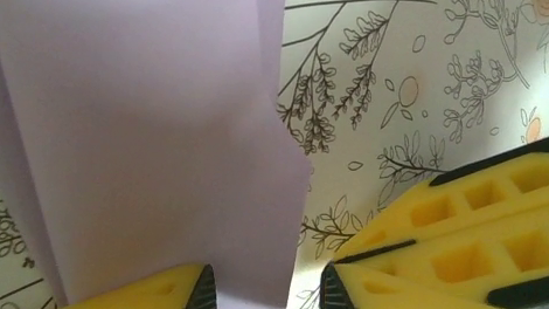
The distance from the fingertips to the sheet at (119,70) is 5.3 cm.
